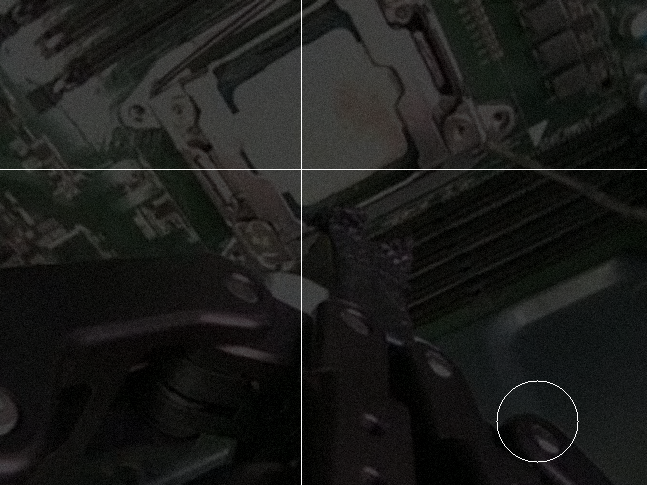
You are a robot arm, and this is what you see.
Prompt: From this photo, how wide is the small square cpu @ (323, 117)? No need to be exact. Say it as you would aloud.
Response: Five centimetres.

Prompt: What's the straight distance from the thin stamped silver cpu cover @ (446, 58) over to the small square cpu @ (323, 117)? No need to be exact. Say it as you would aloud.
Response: Four centimetres.

